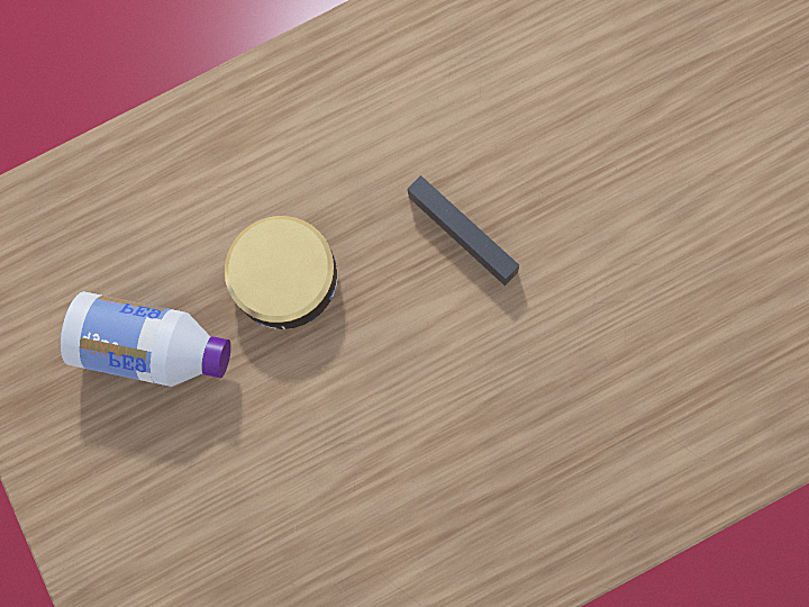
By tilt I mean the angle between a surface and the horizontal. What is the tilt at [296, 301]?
About 0 degrees

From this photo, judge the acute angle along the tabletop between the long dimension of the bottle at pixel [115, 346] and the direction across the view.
About 12 degrees

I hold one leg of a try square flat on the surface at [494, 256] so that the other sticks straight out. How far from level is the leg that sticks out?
About 90 degrees

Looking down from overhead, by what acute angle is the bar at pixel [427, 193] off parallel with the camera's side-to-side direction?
About 44 degrees

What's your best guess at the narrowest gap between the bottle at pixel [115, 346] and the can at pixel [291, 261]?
About 24 mm

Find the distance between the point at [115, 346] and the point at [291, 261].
About 146 mm

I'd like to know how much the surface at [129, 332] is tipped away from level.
About 3 degrees

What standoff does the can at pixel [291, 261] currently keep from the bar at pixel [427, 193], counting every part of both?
About 76 mm

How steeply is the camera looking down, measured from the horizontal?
About 77 degrees

